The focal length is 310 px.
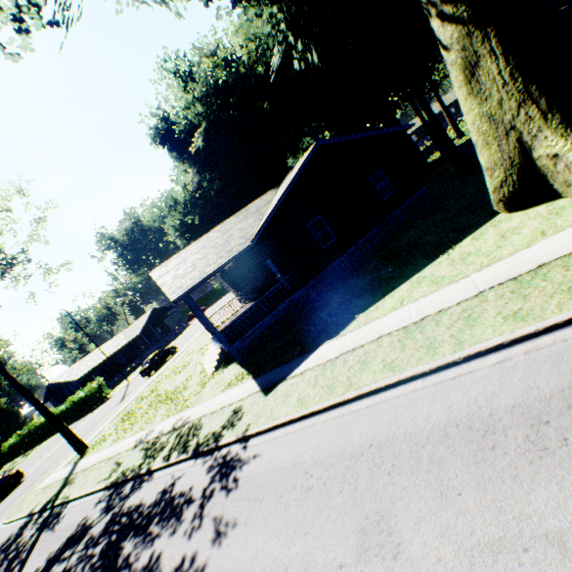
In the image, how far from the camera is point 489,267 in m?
8.31

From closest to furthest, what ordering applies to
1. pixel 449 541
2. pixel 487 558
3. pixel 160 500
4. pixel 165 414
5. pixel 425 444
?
pixel 487 558, pixel 449 541, pixel 425 444, pixel 160 500, pixel 165 414

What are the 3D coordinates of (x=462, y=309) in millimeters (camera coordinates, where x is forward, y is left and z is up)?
(7415, -4176, -560)

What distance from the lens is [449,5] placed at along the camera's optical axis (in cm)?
887

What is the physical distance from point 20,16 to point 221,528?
60.5ft

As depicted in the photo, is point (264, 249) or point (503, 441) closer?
point (503, 441)

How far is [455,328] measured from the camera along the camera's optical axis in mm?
6997

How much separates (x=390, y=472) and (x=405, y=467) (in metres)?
0.26

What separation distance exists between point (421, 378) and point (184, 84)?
101 ft

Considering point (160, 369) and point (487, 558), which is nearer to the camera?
point (487, 558)

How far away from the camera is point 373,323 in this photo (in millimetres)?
9861

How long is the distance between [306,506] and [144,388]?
26606mm

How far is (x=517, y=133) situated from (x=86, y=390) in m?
49.8

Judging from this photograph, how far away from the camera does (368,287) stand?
43.7 ft

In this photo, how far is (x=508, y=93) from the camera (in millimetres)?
8869

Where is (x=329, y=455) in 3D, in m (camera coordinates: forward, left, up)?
(6.24, -0.85, -3.38)

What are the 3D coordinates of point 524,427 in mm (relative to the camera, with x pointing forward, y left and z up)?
(4305, -3272, -1950)

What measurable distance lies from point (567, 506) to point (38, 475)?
3375 centimetres

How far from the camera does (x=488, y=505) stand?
3785 mm

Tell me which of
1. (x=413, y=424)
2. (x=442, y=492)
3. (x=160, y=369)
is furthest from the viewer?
(x=160, y=369)

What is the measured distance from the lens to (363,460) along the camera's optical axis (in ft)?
18.3

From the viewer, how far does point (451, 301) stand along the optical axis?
8.05 meters

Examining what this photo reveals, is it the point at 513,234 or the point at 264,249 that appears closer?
the point at 513,234
